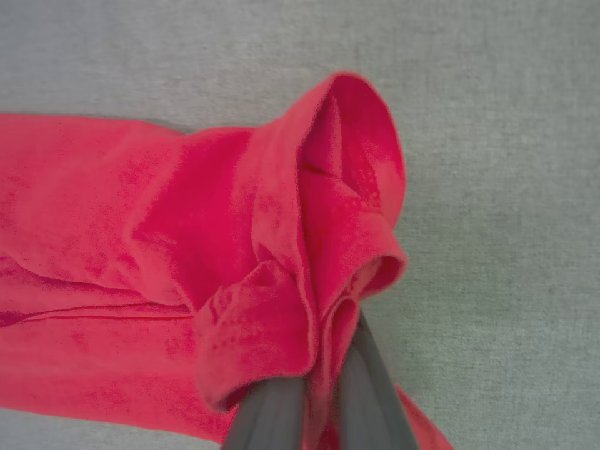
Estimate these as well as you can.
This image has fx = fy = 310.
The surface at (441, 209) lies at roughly 12.9 cm from the camera.
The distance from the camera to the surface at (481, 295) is 12.6 cm.
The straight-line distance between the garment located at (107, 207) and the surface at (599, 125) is 21.6 cm.
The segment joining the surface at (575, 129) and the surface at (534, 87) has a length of 2.5 cm.
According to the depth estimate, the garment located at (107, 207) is 14.4 cm from the camera.
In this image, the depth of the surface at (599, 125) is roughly 11.8 cm.
